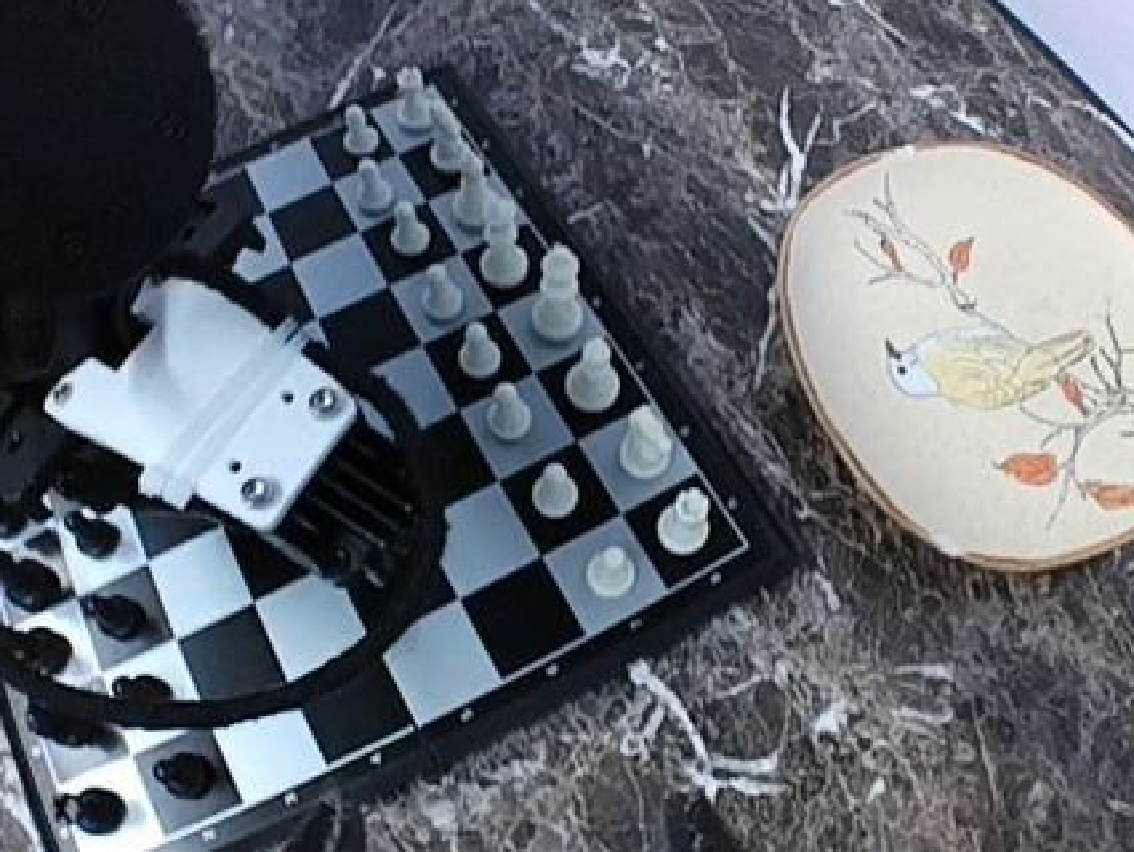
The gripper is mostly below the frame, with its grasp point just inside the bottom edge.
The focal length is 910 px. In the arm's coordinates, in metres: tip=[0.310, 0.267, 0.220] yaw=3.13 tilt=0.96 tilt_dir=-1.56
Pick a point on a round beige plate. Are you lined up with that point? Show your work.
Round beige plate: at (1002, 360)
Going straight down, the gripper lands at: (532, 840)
Gap right in the image ≈ 0.196 m
Gap up in the image ≈ 0.170 m
Image right, in the arm's axes = (cos(yaw), sin(yaw)) = (cos(3.13), sin(3.13)) = (-1.000, 0.012)
Image up, in the arm's axes = (-sin(yaw), cos(yaw)) = (-0.012, -1.000)
Move = gap right · image right + gap up · image up = 0.196 · (-1.000, 0.012) + 0.170 · (-0.012, -1.000) = (-0.198, -0.168) m
Goal = tip + move = (0.310, 0.267) + (-0.198, -0.168) = (0.112, 0.099) m
Length of the move = √((-0.198)² + (-0.168)²) = 0.260 m
Lined up (within 0.02 m)? 0.260 ≥ 0.02, so no
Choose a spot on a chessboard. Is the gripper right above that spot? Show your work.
Chessboard: at (523, 627)
Going straight down, the gripper lands at: (532, 840)
Gap right in the image ≈ -0.003 m
Gap up in the image ≈ 0.071 m
Image right, in the arm's axes = (cos(yaw), sin(yaw)) = (cos(3.13), sin(3.13)) = (-1.000, 0.012)
Image up, in the arm's axes = (-sin(yaw), cos(yaw)) = (-0.012, -1.000)
Move = gap right · image right + gap up · image up = -0.003 · (-1.000, 0.012) + 0.071 · (-0.012, -1.000) = (0.002, -0.071) m
Goal = tip + move = (0.310, 0.267) + (0.002, -0.071) = (0.312, 0.196) m
Length of the move = √(0.002² + (-0.071)²) = 0.071 m
Lined up (within 0.02 m)? 0.071 ≥ 0.02, so no
